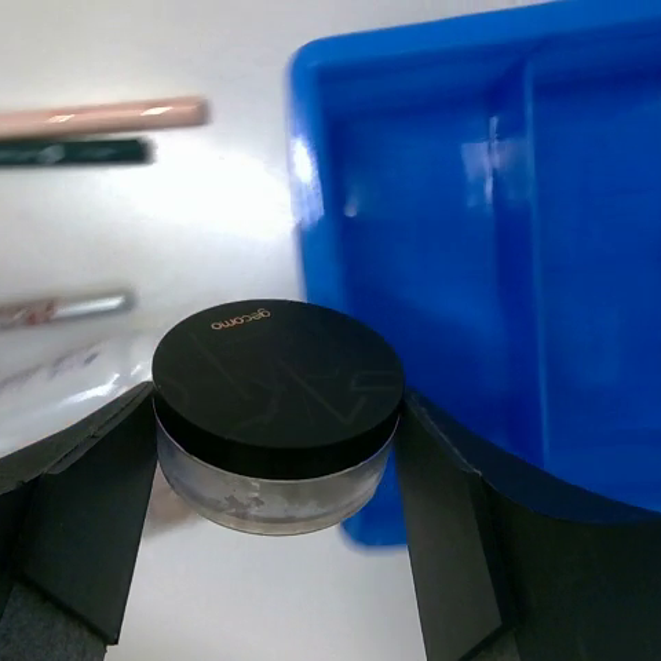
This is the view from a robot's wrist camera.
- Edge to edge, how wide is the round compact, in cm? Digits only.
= 5.4
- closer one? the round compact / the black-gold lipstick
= round compact
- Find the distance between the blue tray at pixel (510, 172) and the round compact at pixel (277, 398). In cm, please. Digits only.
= 18.0
